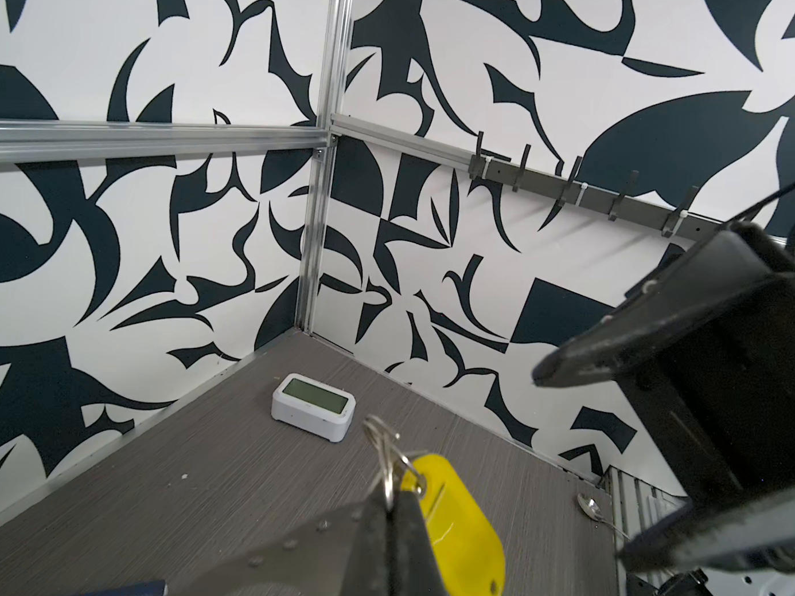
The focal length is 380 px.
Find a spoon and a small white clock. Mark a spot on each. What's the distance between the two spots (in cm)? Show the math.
Spoon: at (589, 504), depth ~ 65.6 cm
Small white clock: at (310, 404), depth ~ 65.8 cm
Gap in the image plane ~ 50.1 cm
Depth gap = 65.8 - 65.6 = 0.2 cm
Distance = sqrt(gap in the image plane**2 + depth gap**2) = sqrt(50.1**2 + 0.2**2) = 50.1 cm
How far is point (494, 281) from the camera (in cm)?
74.3
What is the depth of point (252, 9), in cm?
55.7
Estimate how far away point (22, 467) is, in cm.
49.0
